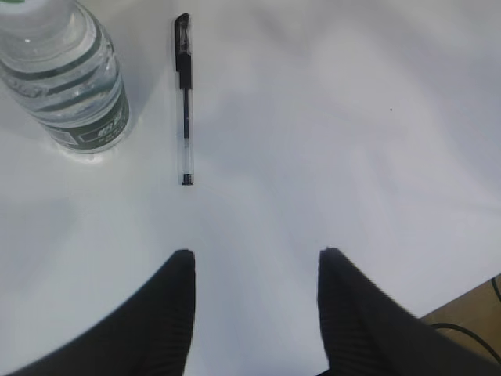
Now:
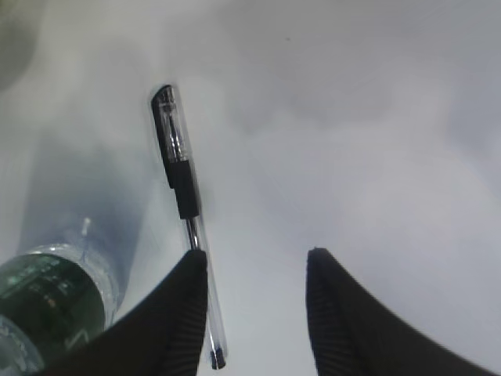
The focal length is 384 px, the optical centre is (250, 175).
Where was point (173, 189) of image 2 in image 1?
[178, 72]
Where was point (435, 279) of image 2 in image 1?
[326, 159]
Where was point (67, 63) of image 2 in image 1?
out of view
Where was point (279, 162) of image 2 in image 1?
[243, 73]
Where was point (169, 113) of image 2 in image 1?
[185, 29]
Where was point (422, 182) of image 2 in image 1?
[322, 102]
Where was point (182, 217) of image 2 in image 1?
[180, 88]
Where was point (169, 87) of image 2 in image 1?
[187, 14]
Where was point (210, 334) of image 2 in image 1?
[181, 165]
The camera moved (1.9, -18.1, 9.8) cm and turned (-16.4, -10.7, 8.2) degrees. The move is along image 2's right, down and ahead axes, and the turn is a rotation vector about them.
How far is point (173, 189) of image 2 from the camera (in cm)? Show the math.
In image 1: (178, 72)
Lens distortion: small
Corrected for the turn = (178, 72) rotated by (16.4, 10.7, -8.2) degrees = (223, -47)
Shift in y = -47 - 189 = -236 px
Pixels from centre = -47 - 175 = -222 px
Depth = (focal length * move down - pixels from centre * move ahead) / shift = (384 * (-18.1) - (-222) * 9.8) / (-236) = (-6950.4 - (-2175.6)) / (-236) = -4774.8 / (-236) = 20.2 cm
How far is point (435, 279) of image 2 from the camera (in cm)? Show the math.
In image 1: (326, 159)
Lens distortion: small
Corrected for the turn = (326, 159) rotated by (16.4, 10.7, -8.2) degrees = (400, 22)
Shift in y = 22 - 279 = -257 px
Pixels from centre = 22 - 175 = -153 px
Depth = (focal length * move down - pixels from centre * move ahead) / shift = (384 * (-18.1) - (-153) * 9.8) / (-257) = (-6950.4 - (-1499.4)) / (-257) = -5451 / (-257) = 21.2 cm
